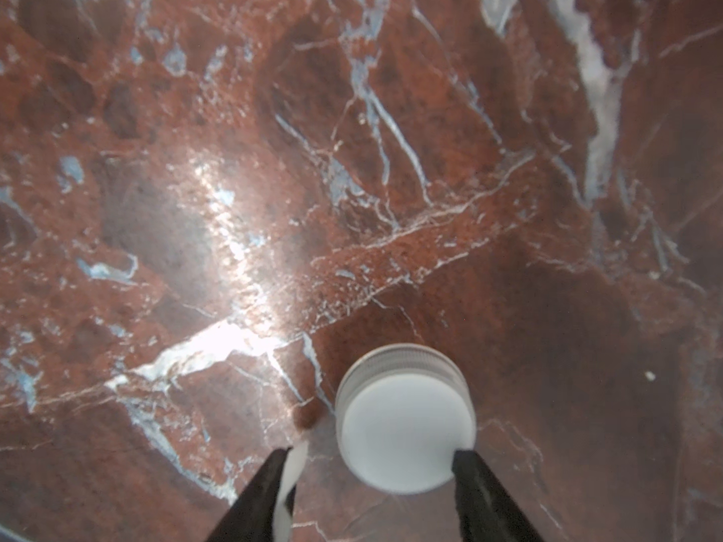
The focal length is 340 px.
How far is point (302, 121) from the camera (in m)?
0.08
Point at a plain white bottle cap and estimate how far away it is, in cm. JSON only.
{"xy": [403, 401], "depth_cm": 8.9}
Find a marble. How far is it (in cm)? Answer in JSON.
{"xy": [233, 176], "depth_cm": 8.5}
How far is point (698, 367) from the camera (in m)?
0.10
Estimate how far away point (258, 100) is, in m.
0.08
